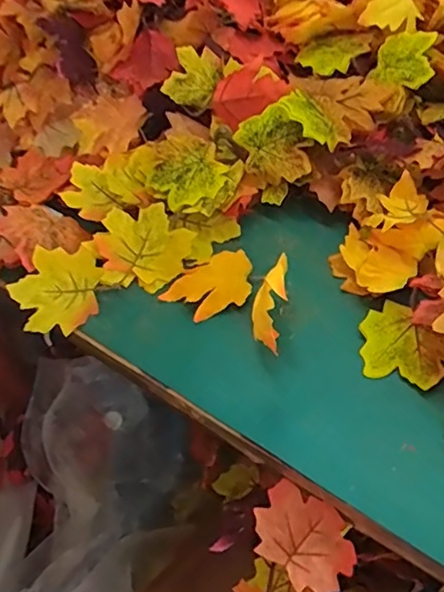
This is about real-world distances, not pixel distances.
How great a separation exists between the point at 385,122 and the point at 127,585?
2.129 feet

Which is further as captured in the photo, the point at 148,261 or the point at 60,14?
the point at 60,14

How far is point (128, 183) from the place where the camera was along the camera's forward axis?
2.069 ft

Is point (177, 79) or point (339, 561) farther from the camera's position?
point (177, 79)

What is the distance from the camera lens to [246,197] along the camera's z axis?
1.948 feet

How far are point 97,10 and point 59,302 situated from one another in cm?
40.2

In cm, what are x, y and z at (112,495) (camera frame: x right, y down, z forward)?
(-17.6, 32.3, 93.8)

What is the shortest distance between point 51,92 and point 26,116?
4.0cm

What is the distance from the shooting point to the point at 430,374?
453 mm

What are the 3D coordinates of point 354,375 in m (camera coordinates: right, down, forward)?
(0.111, 0.066, 0.468)

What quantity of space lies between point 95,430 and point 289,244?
54.0 centimetres

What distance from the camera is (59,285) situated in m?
0.566

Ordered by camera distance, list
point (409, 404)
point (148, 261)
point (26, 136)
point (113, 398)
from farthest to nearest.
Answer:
point (113, 398), point (26, 136), point (148, 261), point (409, 404)

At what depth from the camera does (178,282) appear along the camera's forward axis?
0.556m

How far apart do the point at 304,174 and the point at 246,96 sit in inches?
5.27

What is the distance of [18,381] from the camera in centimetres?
136.4

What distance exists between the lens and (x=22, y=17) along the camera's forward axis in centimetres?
75.4

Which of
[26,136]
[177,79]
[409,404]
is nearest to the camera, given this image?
[409,404]

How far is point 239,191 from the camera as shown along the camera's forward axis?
58.7 centimetres

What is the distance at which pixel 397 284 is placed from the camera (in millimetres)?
493

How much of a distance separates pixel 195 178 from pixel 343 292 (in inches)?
7.65

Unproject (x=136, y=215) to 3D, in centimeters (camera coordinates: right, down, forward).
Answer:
(-8.7, -8.2, 59.6)

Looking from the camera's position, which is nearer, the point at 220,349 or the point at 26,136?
the point at 220,349
